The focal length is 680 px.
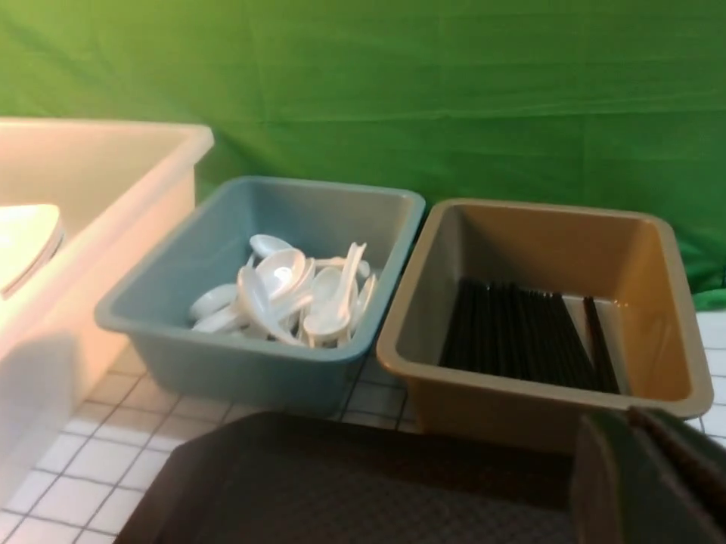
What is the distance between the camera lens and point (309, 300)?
634 millimetres

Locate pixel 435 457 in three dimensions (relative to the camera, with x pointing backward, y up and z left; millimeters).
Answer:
(-524, -143, -55)

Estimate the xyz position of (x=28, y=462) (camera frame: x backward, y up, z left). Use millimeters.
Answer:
(-527, -145, 255)

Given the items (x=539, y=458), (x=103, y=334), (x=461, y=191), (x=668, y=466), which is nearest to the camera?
(x=668, y=466)

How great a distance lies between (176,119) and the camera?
773mm

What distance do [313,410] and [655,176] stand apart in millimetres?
400

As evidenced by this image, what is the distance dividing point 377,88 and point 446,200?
0.138 m

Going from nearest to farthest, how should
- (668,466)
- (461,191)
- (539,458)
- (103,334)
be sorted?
(668,466) < (539,458) < (103,334) < (461,191)

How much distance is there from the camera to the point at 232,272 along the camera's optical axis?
73.8 cm

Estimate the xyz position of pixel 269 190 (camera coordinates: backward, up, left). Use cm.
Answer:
(-76.2, 9.1, 10.3)

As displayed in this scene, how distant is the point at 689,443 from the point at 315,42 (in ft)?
2.130

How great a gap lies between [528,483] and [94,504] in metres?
0.317

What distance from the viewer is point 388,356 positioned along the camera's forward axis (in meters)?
0.497

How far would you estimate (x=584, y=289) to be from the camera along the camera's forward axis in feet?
2.373

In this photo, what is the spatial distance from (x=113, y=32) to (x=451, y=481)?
1.887 feet

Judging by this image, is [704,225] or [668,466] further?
[704,225]

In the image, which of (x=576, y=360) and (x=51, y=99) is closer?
(x=576, y=360)

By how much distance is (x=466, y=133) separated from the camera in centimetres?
69.4

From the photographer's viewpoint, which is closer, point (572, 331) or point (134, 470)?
point (134, 470)

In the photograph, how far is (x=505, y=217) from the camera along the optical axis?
27.85 inches

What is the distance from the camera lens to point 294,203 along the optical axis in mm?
760

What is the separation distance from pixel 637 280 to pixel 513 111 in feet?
0.682

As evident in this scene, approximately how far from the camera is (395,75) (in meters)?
0.684
